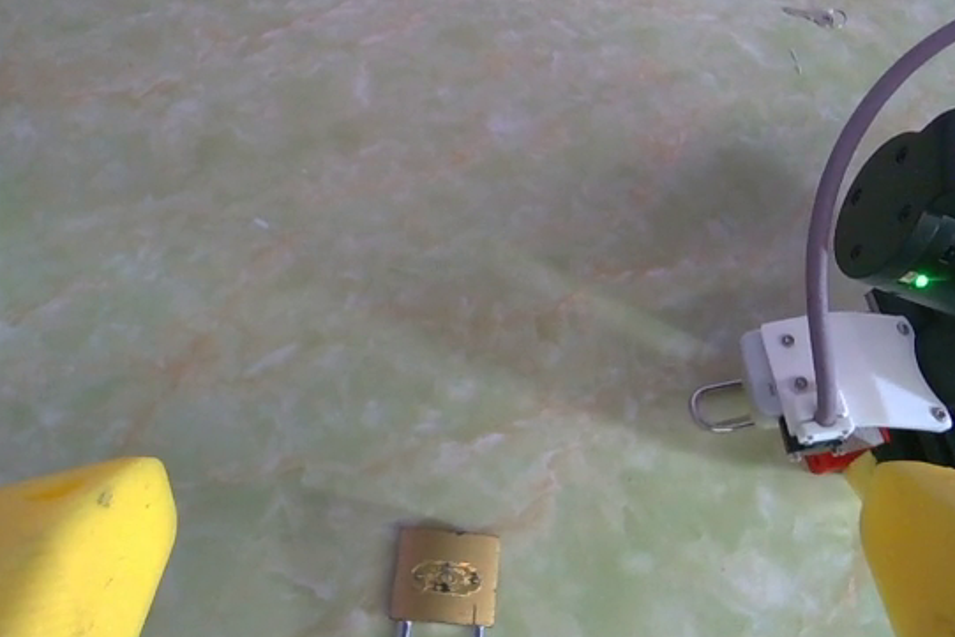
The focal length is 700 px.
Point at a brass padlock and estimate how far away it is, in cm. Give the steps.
Location: (447, 570)
Edge pixels: (393, 592), (495, 600)
Size in the image = sqrt((495 - 393)^2 + (600 - 592)^2) = 102 px
True size ≈ 4.7 cm
Depth = focal length * true size / size in the image = 700 * 4.7 / 102 = 32.3 cm
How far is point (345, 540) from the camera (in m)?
0.334
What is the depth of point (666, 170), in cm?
48.4
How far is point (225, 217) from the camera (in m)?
0.415
